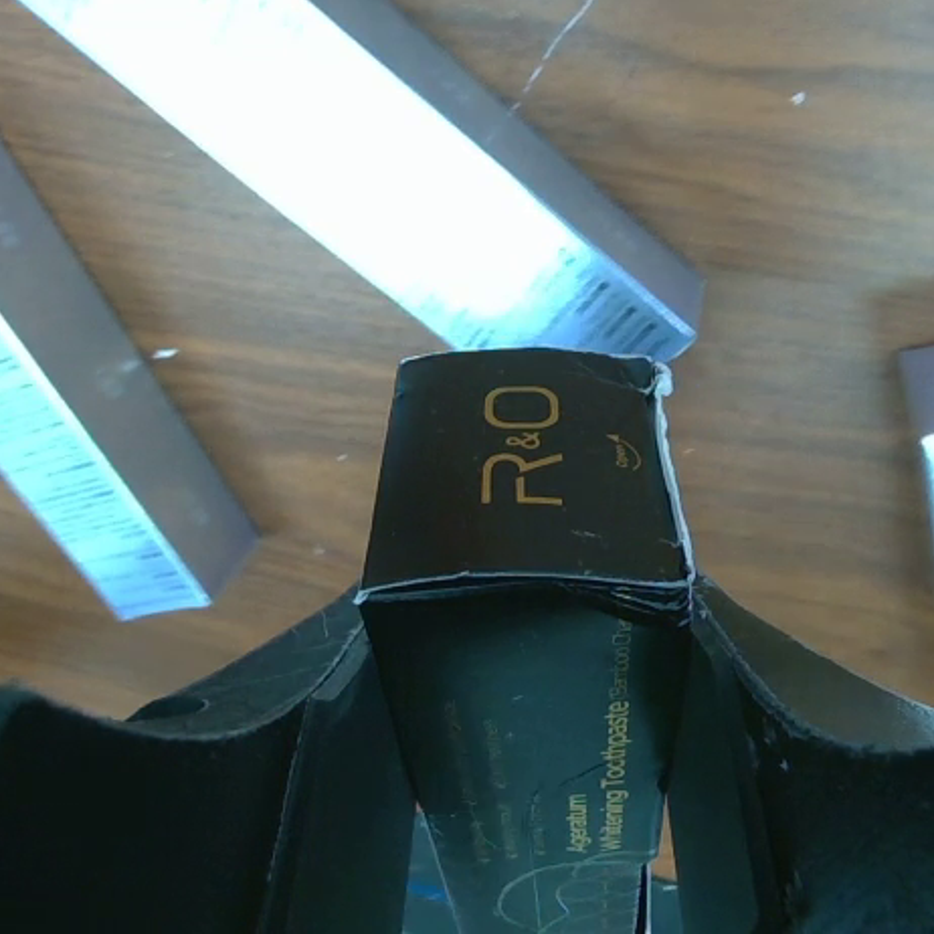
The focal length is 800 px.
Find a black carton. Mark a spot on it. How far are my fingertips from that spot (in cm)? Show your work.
Where the fingertips would meet: at (542, 557), depth ~ 14.9 cm
Black carton: at (526, 591), depth ~ 9.5 cm
Forward = object depth - fingertip depth = 9.5 - 14.9 = -5.4 cm
Right of the fingertips ~ -0.1 cm
Down from the fingertips ~ -0.2 cm
Straight-line distance = sqrt(forward**2 + right**2 + down**2) = sqrt((-5.4)**2 + (-0.1)**2 + (-0.2)**2) = 5.4 cm
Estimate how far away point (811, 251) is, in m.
0.202
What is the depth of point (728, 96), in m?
0.186
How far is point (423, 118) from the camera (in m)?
0.167
